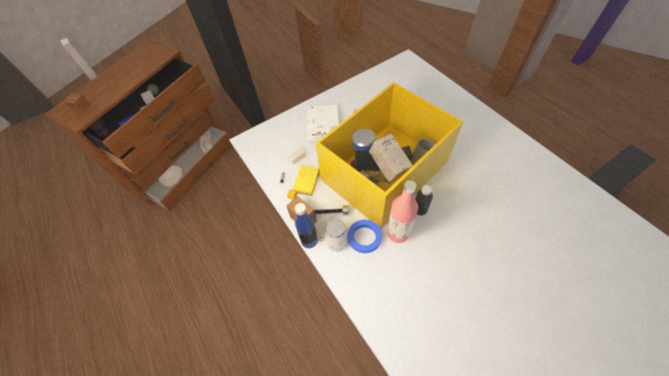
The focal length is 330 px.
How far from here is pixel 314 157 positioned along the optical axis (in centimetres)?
133.9

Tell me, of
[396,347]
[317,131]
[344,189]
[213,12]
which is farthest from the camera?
[213,12]

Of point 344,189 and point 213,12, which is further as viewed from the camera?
point 213,12

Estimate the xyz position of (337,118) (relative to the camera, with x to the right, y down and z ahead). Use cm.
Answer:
(1.4, -29.2, 140.3)

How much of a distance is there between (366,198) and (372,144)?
6.98 inches

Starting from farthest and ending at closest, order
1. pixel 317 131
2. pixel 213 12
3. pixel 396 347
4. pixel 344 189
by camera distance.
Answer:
pixel 213 12
pixel 317 131
pixel 344 189
pixel 396 347

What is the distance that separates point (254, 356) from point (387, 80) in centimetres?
144.8

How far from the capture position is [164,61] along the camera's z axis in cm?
173.0

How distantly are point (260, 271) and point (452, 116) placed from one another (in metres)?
1.248

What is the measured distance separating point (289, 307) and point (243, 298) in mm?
245

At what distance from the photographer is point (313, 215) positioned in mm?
1124

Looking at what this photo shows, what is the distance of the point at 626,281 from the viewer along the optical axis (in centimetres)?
101.4

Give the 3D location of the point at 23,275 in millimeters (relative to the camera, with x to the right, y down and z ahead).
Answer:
(-1730, 488, 1845)

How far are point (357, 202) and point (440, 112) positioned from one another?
0.424 m

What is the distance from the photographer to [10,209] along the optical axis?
6.860 feet

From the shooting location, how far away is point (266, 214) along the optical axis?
1975 mm

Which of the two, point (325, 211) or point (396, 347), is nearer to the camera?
point (396, 347)

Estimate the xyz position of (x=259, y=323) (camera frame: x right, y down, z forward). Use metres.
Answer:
(-0.372, 0.671, 1.643)

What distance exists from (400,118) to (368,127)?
14.5 cm

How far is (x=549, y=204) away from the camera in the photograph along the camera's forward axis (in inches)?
46.01

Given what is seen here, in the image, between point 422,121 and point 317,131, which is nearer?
point 422,121

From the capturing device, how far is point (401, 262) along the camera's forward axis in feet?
3.556

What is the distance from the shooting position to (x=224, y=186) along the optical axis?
6.897ft
